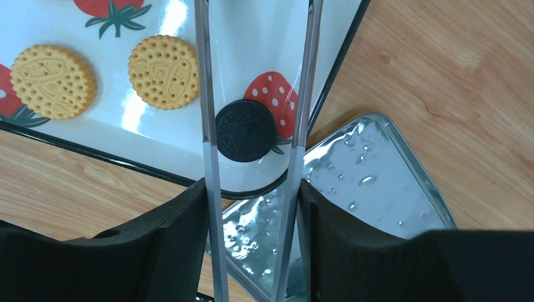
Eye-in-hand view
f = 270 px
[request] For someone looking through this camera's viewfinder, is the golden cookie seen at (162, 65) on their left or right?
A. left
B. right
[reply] A. left
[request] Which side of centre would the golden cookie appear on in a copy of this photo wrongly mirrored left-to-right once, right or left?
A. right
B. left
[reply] A. right
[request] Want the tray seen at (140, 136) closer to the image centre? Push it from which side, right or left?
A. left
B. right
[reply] A. left
